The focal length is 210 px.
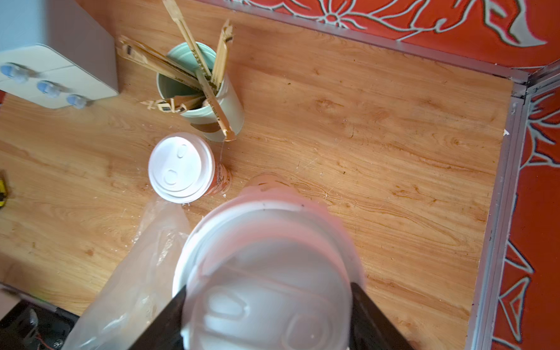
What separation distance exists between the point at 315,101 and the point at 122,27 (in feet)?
1.645

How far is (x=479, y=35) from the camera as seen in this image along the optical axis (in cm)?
44.1

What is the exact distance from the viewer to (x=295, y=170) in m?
0.454

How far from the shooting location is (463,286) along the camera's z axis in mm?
419

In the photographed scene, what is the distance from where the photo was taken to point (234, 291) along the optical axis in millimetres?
85

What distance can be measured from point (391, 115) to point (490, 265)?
0.345m

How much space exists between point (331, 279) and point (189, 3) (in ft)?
2.124

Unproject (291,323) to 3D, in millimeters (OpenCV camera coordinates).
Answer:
(4, 57, 87)

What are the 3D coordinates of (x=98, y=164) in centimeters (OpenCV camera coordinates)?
(-41.3, -2.3, 46.3)

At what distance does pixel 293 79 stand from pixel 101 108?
1.479 feet

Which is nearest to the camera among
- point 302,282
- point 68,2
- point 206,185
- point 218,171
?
point 302,282

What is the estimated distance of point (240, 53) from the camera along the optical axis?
488 millimetres

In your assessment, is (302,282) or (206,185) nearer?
(302,282)

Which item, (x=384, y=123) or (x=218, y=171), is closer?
(x=218, y=171)

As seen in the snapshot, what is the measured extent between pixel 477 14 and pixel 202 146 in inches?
21.31

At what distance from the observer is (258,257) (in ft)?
0.279

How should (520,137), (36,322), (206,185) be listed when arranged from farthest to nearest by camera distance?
(520,137) → (36,322) → (206,185)

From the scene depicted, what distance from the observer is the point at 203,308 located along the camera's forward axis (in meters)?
0.083

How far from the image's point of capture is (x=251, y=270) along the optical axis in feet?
0.279

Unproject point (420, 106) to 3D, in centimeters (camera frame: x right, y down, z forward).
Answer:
(29.6, -13.6, 46.5)

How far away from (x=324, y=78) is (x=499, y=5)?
12.09 inches

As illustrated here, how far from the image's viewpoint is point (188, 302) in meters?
0.080

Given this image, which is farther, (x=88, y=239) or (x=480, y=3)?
(x=88, y=239)
